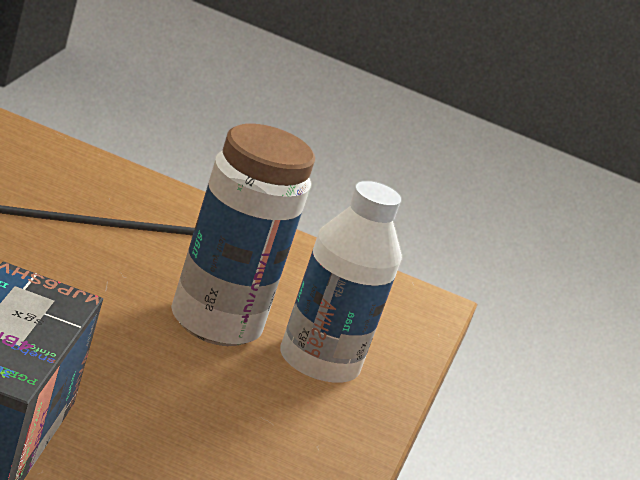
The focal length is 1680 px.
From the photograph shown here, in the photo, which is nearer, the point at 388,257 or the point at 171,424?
the point at 171,424

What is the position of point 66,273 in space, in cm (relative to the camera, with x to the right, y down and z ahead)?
(-16.8, 2.2, 111.4)

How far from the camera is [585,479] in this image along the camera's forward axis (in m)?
2.361

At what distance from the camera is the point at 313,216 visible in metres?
2.843

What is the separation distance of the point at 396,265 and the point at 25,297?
25.5cm

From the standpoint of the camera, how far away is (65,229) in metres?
1.167

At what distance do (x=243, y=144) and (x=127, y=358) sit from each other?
5.97 inches

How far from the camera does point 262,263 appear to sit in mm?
1061

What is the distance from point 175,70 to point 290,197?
7.281 feet

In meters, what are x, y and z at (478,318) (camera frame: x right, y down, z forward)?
(0.254, 0.126, 2.695)

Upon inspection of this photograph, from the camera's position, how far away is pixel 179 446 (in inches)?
38.56

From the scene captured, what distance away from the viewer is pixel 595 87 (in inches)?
133.49

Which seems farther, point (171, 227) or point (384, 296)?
point (171, 227)

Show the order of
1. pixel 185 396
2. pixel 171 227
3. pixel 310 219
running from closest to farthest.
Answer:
1. pixel 185 396
2. pixel 171 227
3. pixel 310 219

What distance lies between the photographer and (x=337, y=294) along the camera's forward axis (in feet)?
3.490

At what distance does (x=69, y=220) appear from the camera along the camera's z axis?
1.175 meters

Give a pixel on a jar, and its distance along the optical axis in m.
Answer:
(243, 234), 1.048 m

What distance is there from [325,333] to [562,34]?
7.855 ft
